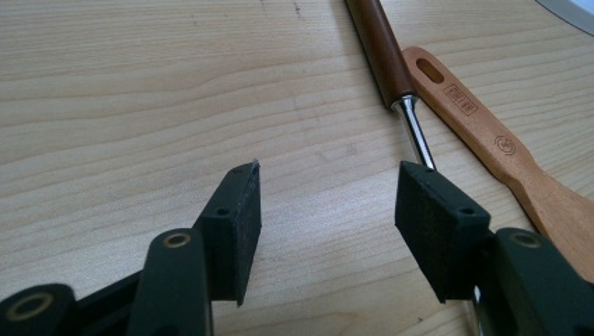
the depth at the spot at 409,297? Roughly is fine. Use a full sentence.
The spot at 409,297 is at a depth of 5 in.
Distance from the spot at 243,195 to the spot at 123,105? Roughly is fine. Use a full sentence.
The estimated distance from the spot at 243,195 to the spot at 123,105 is 4 in.
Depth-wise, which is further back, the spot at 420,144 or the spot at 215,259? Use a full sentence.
Between the spot at 420,144 and the spot at 215,259, the one lying at greater depth is the spot at 420,144.
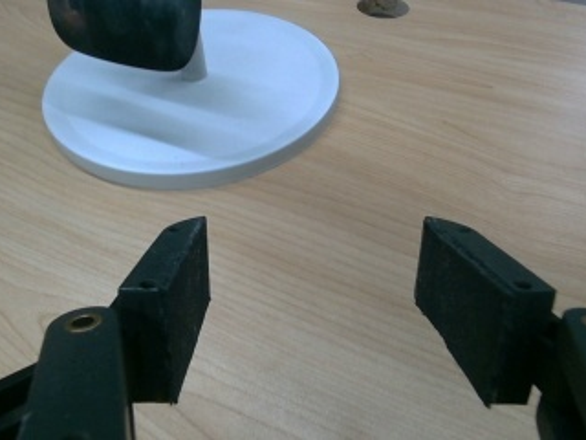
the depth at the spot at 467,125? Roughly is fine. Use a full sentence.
The spot at 467,125 is at a depth of 11 in.
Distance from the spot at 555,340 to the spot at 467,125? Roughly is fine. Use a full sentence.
The estimated distance from the spot at 555,340 to the spot at 467,125 is 9 in.
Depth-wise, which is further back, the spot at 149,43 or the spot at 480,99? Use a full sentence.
Between the spot at 149,43 and the spot at 480,99, the one lying at greater depth is the spot at 480,99.
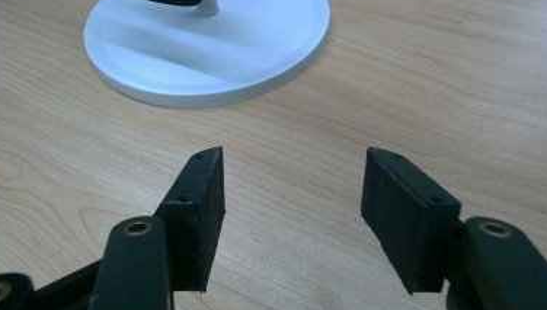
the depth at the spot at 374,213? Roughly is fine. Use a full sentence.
The spot at 374,213 is at a depth of 4 in.
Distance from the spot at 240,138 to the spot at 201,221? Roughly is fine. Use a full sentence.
The estimated distance from the spot at 240,138 to the spot at 201,221 is 5 in.
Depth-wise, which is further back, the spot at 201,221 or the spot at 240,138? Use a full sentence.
Between the spot at 201,221 and the spot at 240,138, the one lying at greater depth is the spot at 240,138.
